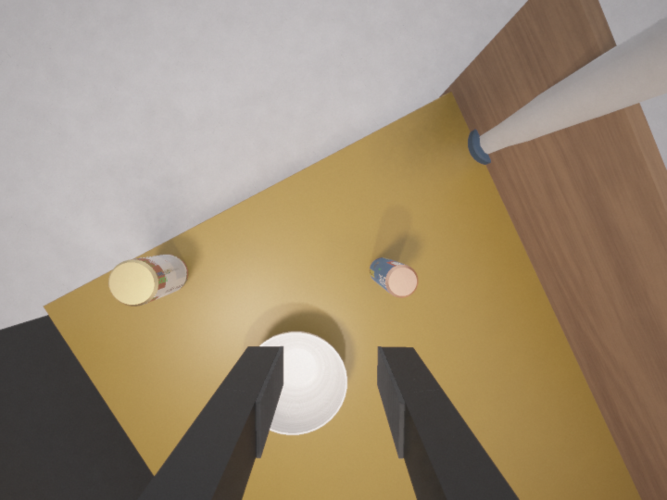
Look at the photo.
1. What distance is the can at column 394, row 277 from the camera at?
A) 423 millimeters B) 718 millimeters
A
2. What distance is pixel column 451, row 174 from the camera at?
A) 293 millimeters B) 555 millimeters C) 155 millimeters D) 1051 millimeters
B
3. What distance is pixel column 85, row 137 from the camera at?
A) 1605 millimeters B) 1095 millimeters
B
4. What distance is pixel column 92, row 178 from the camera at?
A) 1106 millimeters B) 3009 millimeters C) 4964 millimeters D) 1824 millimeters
A
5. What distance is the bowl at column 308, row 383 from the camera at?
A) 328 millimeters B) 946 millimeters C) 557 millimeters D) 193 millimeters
C
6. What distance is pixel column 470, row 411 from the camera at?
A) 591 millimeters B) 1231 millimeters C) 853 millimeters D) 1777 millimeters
A
